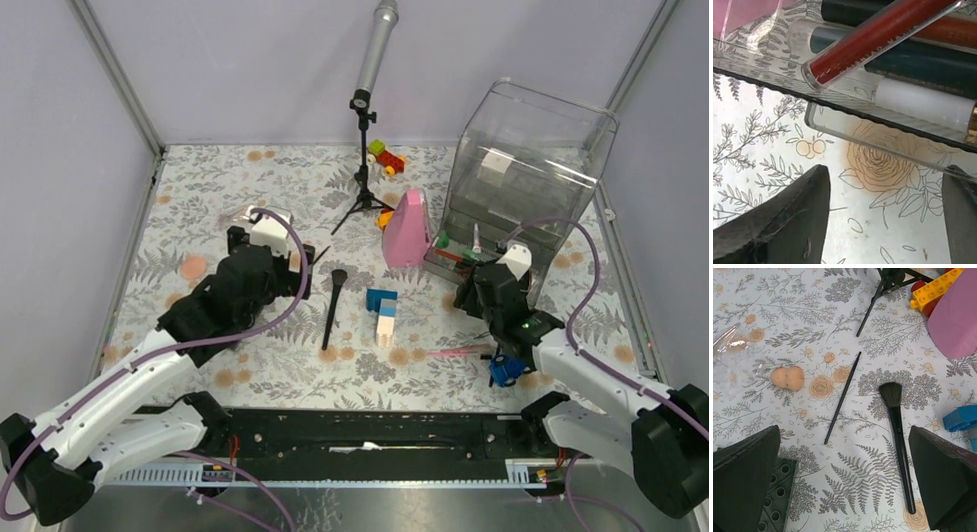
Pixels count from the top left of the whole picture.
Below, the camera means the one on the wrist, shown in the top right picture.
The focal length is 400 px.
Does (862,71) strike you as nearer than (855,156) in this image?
Yes

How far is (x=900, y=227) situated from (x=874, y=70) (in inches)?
3.83

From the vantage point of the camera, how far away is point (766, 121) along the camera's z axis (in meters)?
0.25

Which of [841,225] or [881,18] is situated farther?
[841,225]

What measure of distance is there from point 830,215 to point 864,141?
0.154ft

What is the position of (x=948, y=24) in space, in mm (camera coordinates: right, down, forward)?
(39, -40, 145)

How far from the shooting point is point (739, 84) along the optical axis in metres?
0.26

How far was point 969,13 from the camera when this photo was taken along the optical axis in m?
0.20

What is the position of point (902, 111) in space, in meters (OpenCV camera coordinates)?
(0.023, -0.008, 0.155)

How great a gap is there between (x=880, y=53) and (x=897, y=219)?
0.338 feet

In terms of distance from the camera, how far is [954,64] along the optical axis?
0.14m

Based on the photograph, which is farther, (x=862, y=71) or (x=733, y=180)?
(x=733, y=180)

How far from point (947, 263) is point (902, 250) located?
0.080ft

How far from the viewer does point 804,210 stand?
4.16 inches

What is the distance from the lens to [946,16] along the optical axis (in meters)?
0.15

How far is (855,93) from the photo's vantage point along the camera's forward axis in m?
0.16

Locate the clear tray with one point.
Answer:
[723, 54]

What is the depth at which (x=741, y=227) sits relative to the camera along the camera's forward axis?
92 millimetres
